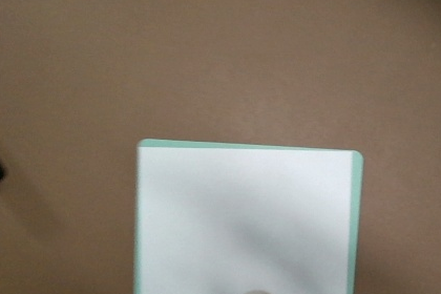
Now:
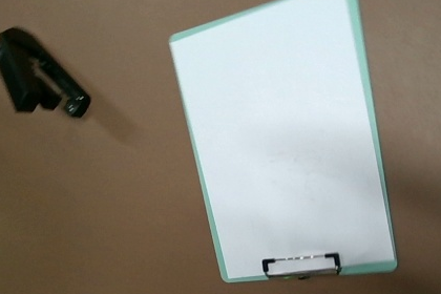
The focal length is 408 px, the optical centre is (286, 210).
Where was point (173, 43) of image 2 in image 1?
[143, 148]
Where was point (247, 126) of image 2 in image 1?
[210, 264]
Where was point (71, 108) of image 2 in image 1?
out of view
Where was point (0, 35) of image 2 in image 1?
out of view
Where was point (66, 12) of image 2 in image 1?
[2, 61]
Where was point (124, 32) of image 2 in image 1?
[80, 113]
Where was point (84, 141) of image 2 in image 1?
out of view
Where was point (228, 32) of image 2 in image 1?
[215, 158]
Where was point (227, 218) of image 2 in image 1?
out of view
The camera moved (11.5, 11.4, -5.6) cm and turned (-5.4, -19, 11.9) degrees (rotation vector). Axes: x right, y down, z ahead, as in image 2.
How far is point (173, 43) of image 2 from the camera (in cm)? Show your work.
In image 1: (143, 148)
Lens distortion: small
Corrected for the turn = (143, 148) rotated by (5.4, 19, -11.9) degrees = (269, 129)
Shift in x = 269 - 173 = 96 px
Pixels from centre = 269 - 286 = -17 px
Depth = (focal length * move right - pixels from centre * move ahead) / shift = (408 * 11.5 - (-17) * (-5.6)) / 96 = (4692 - 95.2) / 96 = 4596.8 / 96 = 47.9 cm
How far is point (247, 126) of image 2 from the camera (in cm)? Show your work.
In image 1: (210, 264)
Lens distortion: small
Corrected for the turn = (210, 264) rotated by (5.4, 19, -11.9) degrees = (354, 225)
Shift in x = 354 - 247 = 107 px
Pixels from centre = 354 - 286 = 68 px
Depth = (focal length * move right - pixels from centre * move ahead) / shift = (408 * 11.5 - 68 * (-5.6)) / 107 = (4692 - (-380.8)) / 107 = 5072.8 / 107 = 47.4 cm
